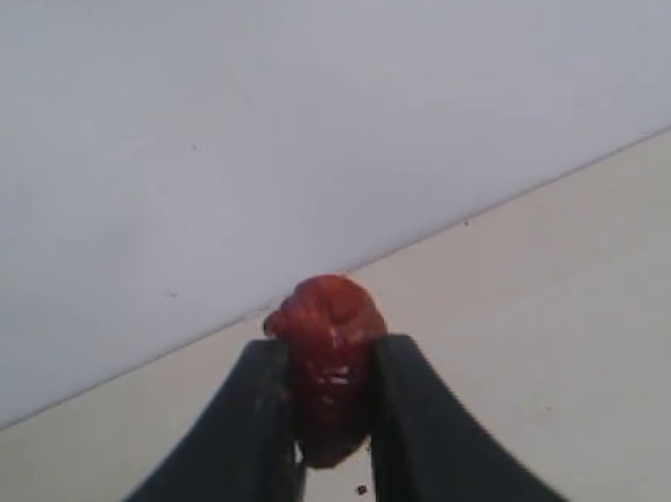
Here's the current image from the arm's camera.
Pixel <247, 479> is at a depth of 81 mm.
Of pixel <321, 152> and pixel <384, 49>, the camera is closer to pixel <384, 49>.
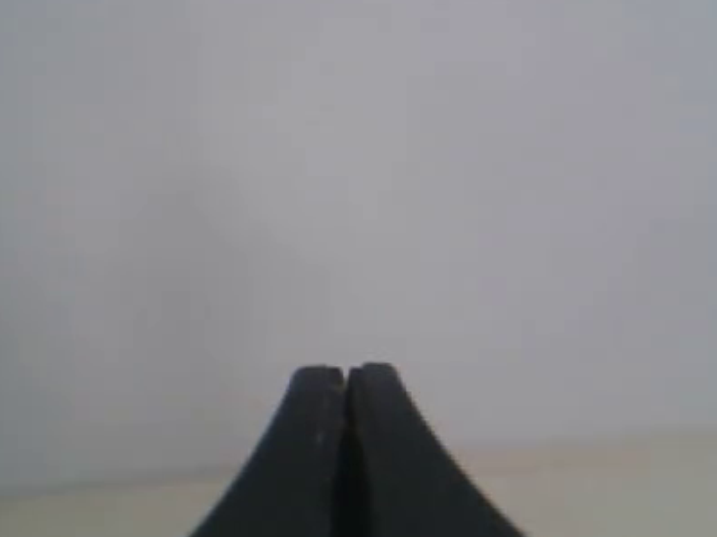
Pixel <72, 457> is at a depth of 609 mm.
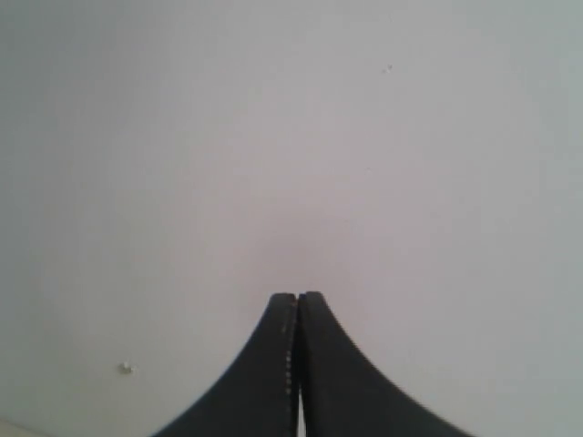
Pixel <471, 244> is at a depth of 459 mm.
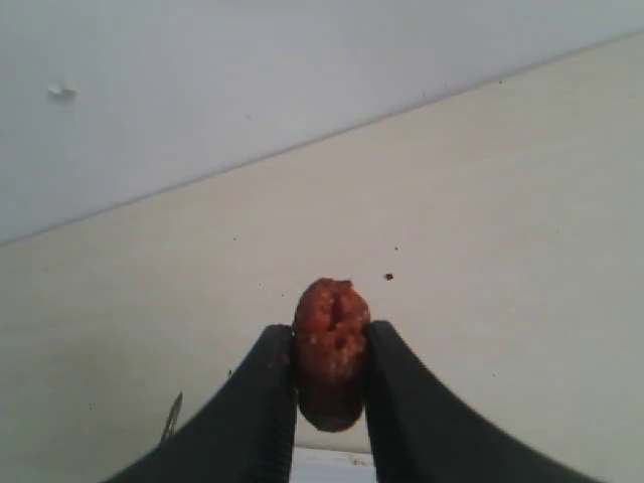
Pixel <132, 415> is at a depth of 354 mm.
